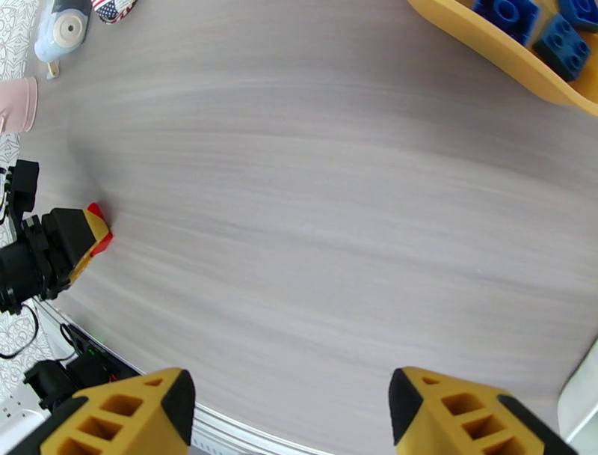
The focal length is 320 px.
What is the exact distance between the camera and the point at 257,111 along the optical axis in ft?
0.653

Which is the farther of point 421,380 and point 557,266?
point 557,266

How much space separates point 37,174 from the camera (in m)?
0.232

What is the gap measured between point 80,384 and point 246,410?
26.8cm

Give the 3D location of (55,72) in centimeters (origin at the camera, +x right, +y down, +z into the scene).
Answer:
(-31.5, -20.5, 26.7)

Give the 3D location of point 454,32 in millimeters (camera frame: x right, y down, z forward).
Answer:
(85, -107, 127)

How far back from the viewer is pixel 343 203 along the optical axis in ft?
0.644

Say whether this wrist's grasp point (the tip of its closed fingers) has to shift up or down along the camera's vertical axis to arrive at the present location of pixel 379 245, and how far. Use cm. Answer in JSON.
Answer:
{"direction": "up", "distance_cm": 3.9}

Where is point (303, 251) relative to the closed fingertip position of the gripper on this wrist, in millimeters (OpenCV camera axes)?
(2, -35, 125)

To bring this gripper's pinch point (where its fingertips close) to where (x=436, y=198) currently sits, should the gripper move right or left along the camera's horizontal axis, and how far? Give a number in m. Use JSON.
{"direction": "right", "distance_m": 0.080}

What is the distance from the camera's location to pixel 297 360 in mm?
245

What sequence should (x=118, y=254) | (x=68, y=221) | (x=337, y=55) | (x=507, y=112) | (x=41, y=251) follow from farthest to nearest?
(x=118, y=254) → (x=68, y=221) → (x=41, y=251) → (x=337, y=55) → (x=507, y=112)

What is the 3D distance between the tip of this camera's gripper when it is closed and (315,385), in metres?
0.178

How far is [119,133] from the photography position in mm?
251

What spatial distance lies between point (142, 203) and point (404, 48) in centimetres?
24.4

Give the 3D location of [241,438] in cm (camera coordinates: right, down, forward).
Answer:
(-6.7, 25.1, 31.4)

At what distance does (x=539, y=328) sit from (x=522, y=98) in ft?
0.516

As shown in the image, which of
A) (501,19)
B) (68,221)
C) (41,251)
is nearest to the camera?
(501,19)

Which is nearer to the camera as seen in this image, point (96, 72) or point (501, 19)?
point (501, 19)

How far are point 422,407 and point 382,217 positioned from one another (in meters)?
0.137

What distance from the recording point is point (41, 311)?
0.488 meters

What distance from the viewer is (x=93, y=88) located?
252 millimetres

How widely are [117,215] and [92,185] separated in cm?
5.5

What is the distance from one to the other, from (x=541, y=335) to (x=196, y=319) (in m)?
0.295

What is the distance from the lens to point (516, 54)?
8.5 cm

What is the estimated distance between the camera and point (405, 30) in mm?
151

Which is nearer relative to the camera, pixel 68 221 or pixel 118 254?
pixel 68 221
